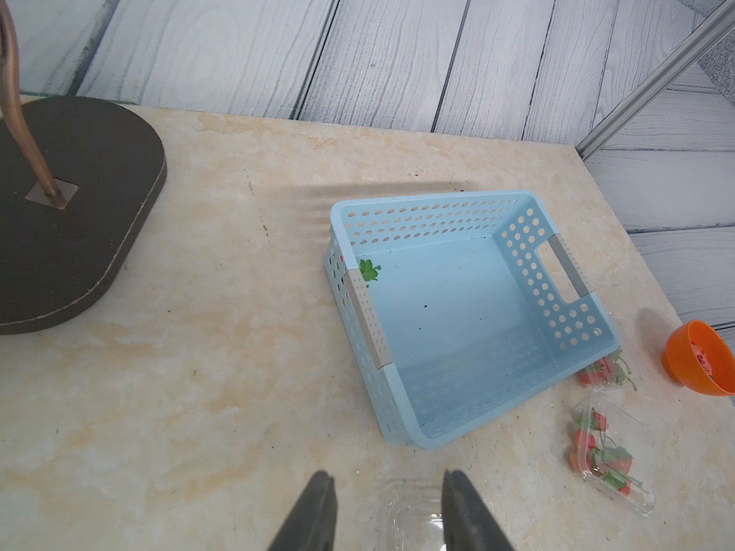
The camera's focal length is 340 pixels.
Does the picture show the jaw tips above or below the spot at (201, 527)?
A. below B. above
B. above
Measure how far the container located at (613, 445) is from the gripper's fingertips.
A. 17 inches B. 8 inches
A. 17 inches
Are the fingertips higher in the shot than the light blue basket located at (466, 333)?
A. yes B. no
B. no
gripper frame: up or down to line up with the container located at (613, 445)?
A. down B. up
A. down
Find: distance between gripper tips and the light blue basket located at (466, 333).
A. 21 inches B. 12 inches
B. 12 inches
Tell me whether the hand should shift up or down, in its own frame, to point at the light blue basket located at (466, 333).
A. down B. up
A. down
